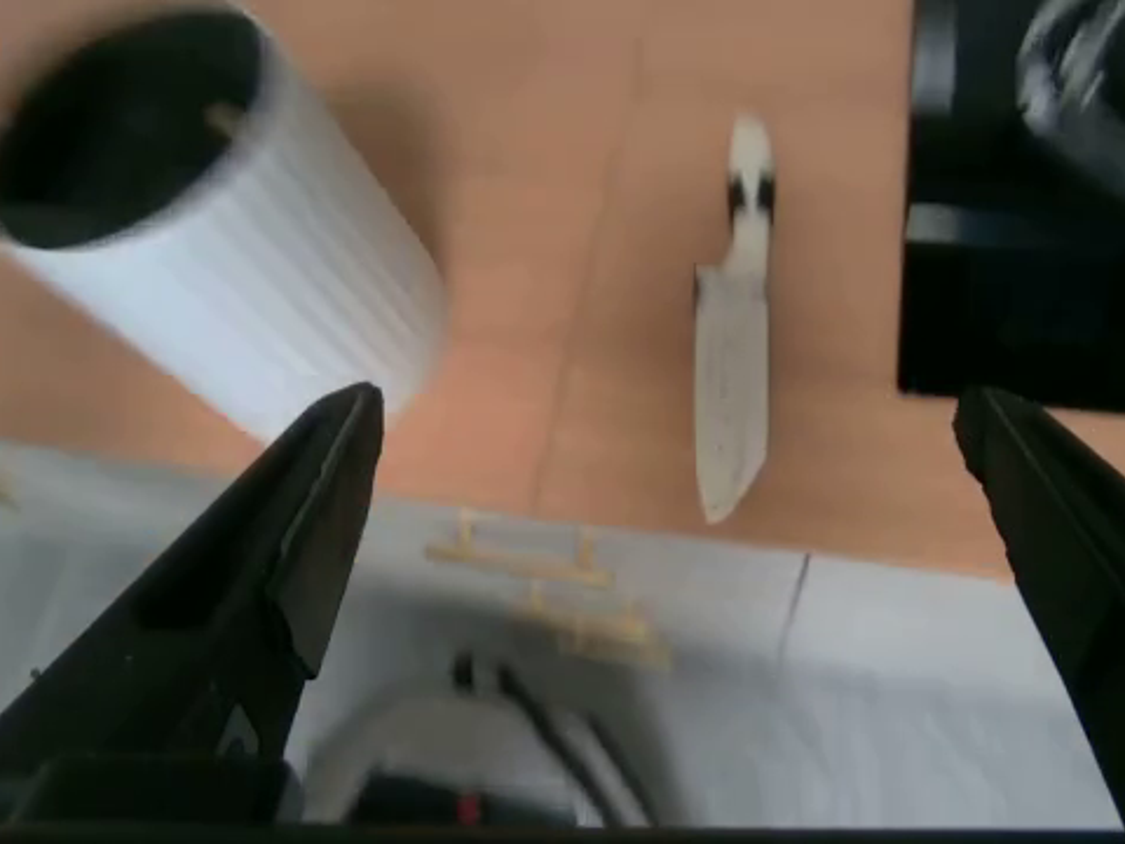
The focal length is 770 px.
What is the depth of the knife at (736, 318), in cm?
45.1
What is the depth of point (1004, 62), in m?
0.51
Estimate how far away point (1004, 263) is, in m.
0.45
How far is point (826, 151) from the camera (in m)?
0.51
